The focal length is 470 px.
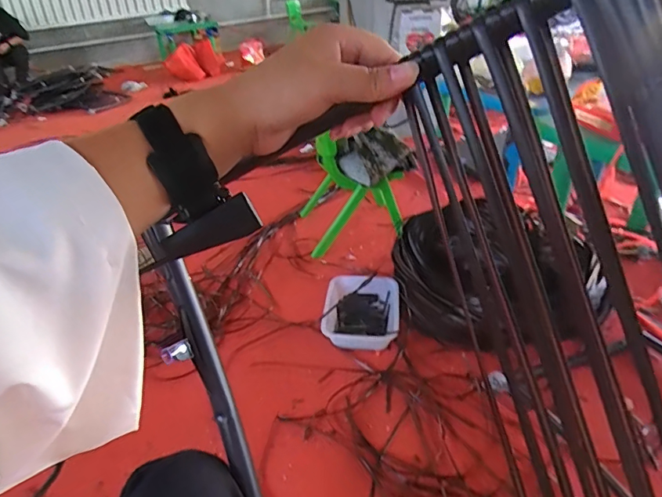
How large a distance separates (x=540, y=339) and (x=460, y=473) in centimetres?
37.7

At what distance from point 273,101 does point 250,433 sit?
95.7 cm

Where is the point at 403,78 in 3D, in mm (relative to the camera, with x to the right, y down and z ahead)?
(44, -106, 298)

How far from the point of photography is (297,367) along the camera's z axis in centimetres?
125.5

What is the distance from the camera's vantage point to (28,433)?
257mm

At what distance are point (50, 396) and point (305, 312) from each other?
121.3cm

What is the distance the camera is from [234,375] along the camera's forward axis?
1.25 metres

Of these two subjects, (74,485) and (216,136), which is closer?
(216,136)

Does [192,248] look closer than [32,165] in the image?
No

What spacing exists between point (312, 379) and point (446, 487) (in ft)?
1.31

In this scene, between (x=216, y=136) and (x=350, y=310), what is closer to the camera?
(x=216, y=136)

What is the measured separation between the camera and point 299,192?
2398 mm

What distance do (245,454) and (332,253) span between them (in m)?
1.19

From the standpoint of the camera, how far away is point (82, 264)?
257mm

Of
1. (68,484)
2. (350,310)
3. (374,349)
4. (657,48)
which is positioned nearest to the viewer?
(657,48)

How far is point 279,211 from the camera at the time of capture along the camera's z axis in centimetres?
237.3

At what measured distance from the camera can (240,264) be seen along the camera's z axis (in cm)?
166.3

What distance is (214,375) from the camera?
51.1cm

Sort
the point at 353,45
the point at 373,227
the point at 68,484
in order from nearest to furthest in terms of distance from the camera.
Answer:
1. the point at 353,45
2. the point at 68,484
3. the point at 373,227

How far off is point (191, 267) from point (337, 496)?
942 mm

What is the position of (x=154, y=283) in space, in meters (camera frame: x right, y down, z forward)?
(-0.595, 0.118, 1.533)

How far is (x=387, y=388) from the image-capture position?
1.17m

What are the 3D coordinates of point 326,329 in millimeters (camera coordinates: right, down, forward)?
(-15, 223, 1293)
